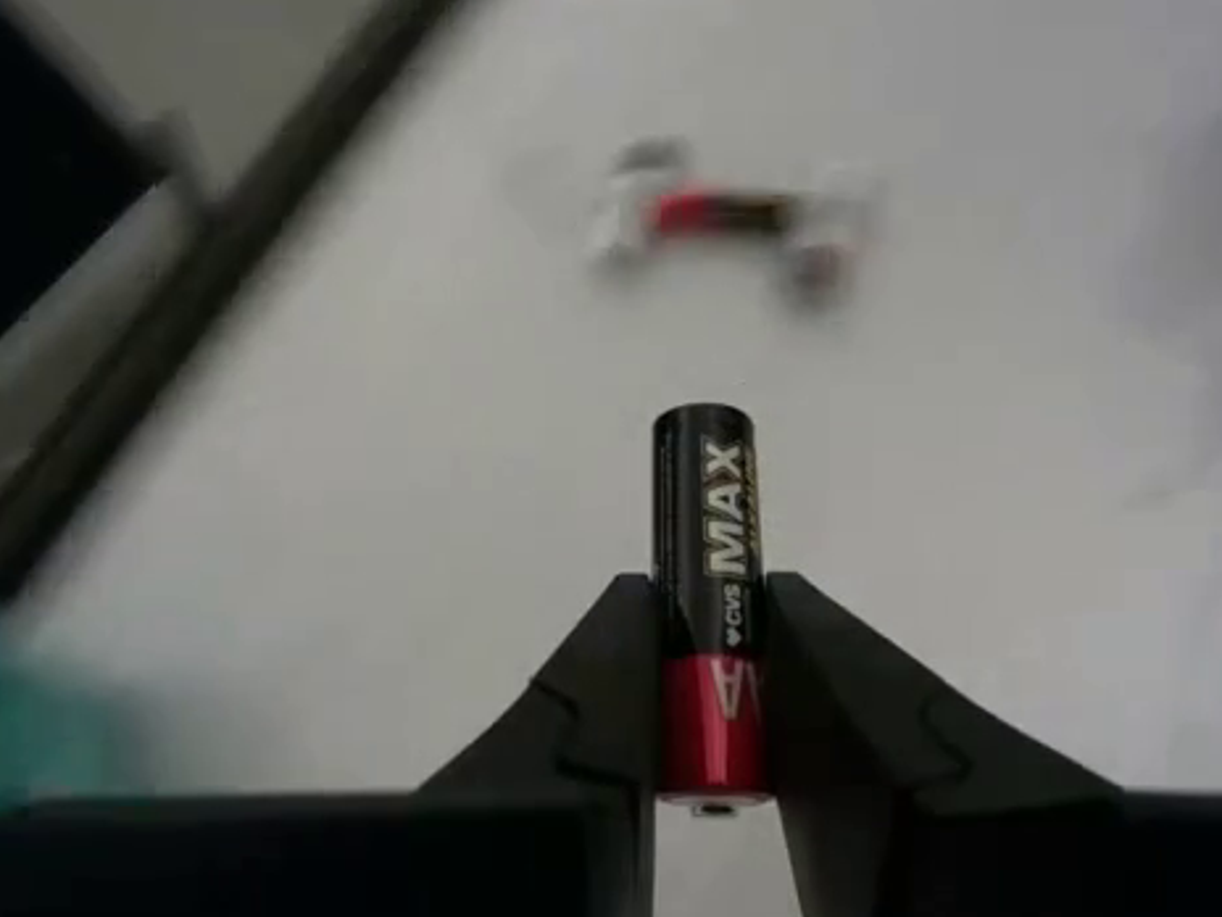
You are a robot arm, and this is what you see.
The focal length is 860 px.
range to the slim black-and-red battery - 9.7 centimetres
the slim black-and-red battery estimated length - 4.9 centimetres
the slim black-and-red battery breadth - 1.1 centimetres
